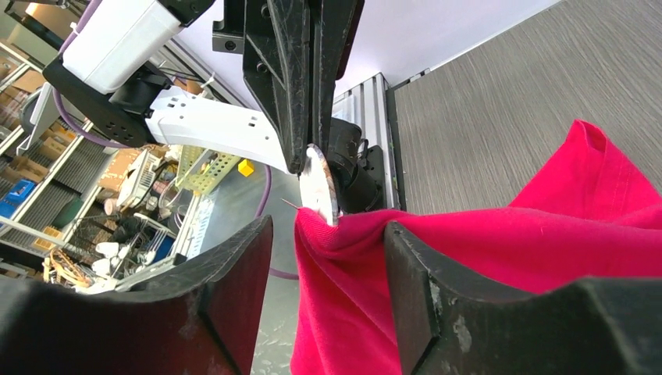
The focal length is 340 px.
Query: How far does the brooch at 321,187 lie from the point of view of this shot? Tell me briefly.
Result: Depth: 13.3 centimetres.
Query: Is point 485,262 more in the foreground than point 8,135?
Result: yep
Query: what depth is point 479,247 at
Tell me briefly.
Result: Somewhere near 14.1 centimetres.
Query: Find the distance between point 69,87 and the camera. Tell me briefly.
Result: I'd say 36.0 centimetres.
